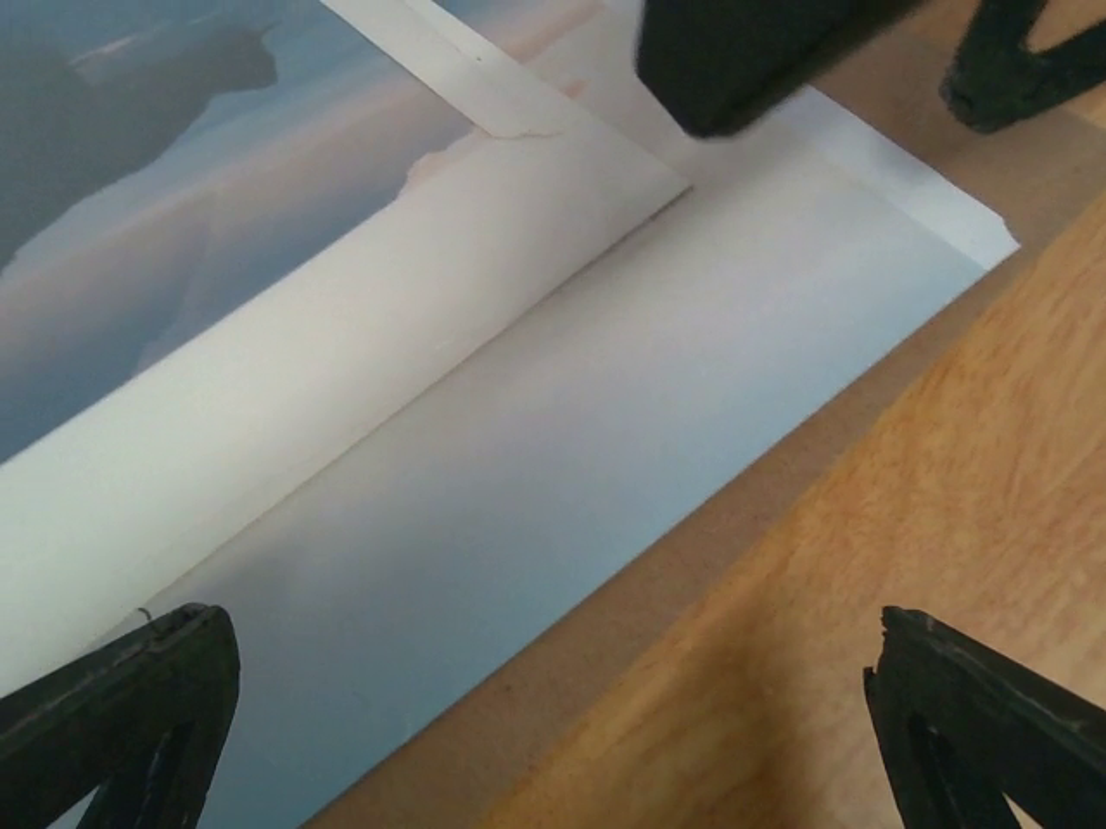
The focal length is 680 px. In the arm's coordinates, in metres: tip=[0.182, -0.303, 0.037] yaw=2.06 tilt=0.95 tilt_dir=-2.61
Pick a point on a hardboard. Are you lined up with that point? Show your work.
Hardboard: at (1039, 171)
Going straight down, the gripper lands at: (561, 675)
Gap right in the picture ≈ 0.117 m
Gap up in the picture ≈ 0.116 m
Picture right, in the arm's axes = (cos(yaw), sin(yaw)) = (cos(2.06), sin(2.06)) = (-0.470, 0.883)
Picture up, in the arm's axes = (-sin(yaw), cos(yaw)) = (-0.883, -0.470)
Move = gap right × picture right + gap up × picture up = 0.117 × (-0.470, 0.883) + 0.116 × (-0.883, -0.470) = (-0.157, 0.049) m
Target = tip + move = (0.182, -0.303) + (-0.157, 0.049) = (0.025, -0.254) m
Length of the move = √((-0.157)² + 0.049²) = 0.164 m
Lined up (within 0.02 m)? 0.164 ≥ 0.02, so no
